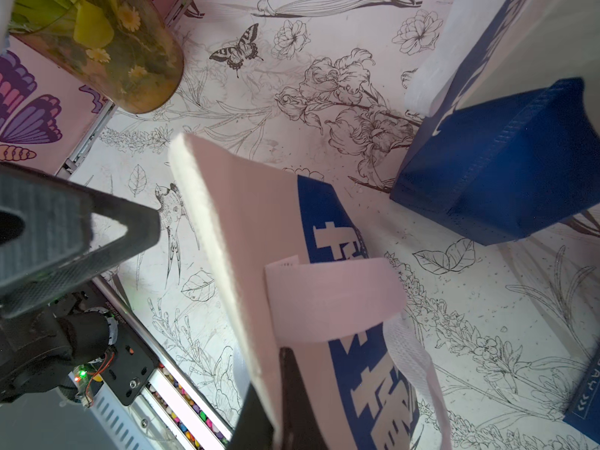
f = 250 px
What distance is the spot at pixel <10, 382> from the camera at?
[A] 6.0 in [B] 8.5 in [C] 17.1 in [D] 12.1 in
[B] 8.5 in
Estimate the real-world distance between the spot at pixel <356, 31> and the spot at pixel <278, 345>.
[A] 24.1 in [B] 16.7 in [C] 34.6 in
[B] 16.7 in
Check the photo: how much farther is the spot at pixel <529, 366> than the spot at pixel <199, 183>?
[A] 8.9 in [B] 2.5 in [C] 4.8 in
[A] 8.9 in
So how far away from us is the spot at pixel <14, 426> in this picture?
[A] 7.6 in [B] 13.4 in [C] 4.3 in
[B] 13.4 in
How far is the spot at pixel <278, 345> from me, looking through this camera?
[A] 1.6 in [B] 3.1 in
[B] 3.1 in
